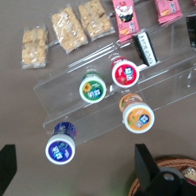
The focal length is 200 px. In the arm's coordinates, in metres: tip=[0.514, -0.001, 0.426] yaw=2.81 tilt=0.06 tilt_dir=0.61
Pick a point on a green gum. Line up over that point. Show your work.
Green gum: at (93, 89)
Going straight down, the gripper lands at: (90, 80)
Gap right in the image ≈ 0.007 m
Gap up in the image ≈ -0.019 m
Image right, in the arm's axes = (cos(yaw), sin(yaw)) = (cos(2.81), sin(2.81)) = (-0.946, 0.326)
Image up, in the arm's axes = (-sin(yaw), cos(yaw)) = (-0.326, -0.946)
Move = gap right * image right + gap up * image up = 0.007 * (-0.946, 0.326) + (-0.019) * (-0.326, -0.946) = (0.000, 0.020) m
New position = tip + move = (0.514, -0.001) + (0.000, 0.020) = (0.514, 0.019) m
Distance to move = sqrt(0.000^2 + 0.020^2) = 0.02000 m
Lined up before the move (within 0.02 m)? 0.02000 >= 0.02, so no
